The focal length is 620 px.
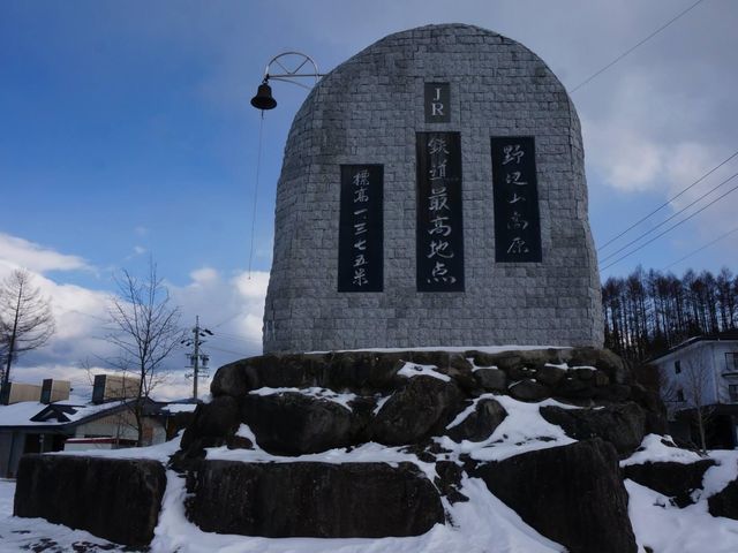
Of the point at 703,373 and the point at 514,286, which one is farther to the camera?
the point at 703,373

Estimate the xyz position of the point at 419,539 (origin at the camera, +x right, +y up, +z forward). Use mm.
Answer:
(570, -2993, 7059)

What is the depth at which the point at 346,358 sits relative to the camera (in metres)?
9.66

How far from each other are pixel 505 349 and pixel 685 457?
2892mm

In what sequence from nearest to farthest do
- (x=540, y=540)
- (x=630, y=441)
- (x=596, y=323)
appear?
(x=540, y=540)
(x=630, y=441)
(x=596, y=323)

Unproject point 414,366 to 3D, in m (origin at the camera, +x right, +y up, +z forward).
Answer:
(0.70, -1.38, 9.48)

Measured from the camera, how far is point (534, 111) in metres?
11.5

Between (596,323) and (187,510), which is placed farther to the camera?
(596,323)

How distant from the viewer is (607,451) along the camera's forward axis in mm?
7113

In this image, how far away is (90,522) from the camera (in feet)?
27.1

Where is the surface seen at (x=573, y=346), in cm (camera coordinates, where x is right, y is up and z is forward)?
(339, -115, 1028)

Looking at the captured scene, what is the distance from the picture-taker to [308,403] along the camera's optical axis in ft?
28.8

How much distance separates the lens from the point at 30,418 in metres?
25.9

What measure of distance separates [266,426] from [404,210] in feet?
14.8

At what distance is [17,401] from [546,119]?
31.2 m

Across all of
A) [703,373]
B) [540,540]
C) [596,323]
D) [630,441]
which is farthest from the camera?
[703,373]

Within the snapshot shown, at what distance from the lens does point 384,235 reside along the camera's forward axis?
1104 centimetres

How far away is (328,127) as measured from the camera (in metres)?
11.6

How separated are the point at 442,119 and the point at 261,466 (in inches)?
276

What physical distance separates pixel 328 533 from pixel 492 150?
285 inches

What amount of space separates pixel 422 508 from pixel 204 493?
2727mm

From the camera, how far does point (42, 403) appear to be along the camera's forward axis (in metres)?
28.8

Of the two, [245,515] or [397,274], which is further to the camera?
[397,274]
